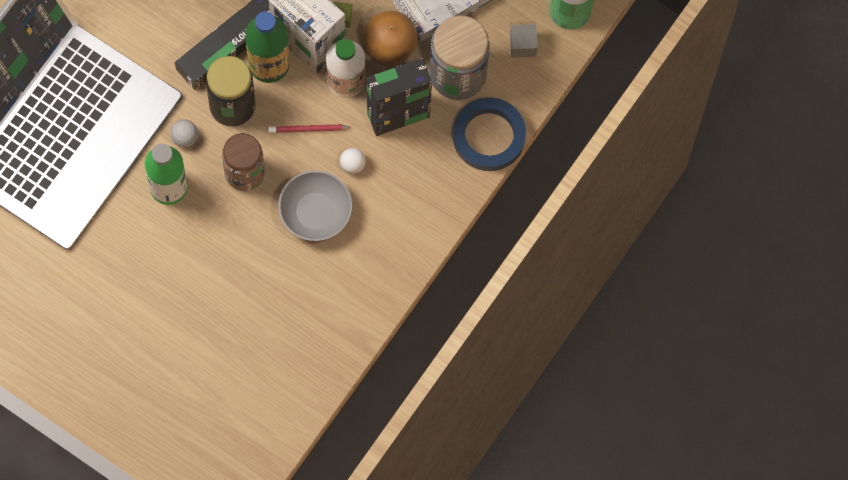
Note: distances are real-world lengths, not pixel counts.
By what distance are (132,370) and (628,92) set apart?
0.91 meters

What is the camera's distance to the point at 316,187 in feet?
16.21

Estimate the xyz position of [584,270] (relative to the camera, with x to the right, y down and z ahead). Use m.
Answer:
(0.261, 0.050, 5.224)

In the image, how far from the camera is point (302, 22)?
191.55 inches

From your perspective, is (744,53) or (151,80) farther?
(744,53)

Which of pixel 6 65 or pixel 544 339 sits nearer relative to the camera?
pixel 6 65

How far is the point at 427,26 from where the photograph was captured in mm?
4991

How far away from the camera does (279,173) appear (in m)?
4.96

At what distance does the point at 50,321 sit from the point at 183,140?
34.3 centimetres

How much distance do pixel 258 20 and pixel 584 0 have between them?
504 mm

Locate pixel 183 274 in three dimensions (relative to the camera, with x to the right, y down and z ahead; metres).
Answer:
(-0.367, 0.053, 4.907)

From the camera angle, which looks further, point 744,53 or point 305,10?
point 744,53

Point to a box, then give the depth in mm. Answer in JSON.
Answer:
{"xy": [399, 97], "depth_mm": 4834}

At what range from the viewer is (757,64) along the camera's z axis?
577.1cm

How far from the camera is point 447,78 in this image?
4903 mm

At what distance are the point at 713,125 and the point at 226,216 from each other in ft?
3.81

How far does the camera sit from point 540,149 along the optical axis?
571.9 cm

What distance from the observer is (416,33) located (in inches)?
195.63

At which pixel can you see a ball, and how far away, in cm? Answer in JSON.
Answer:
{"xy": [184, 133], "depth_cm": 492.6}
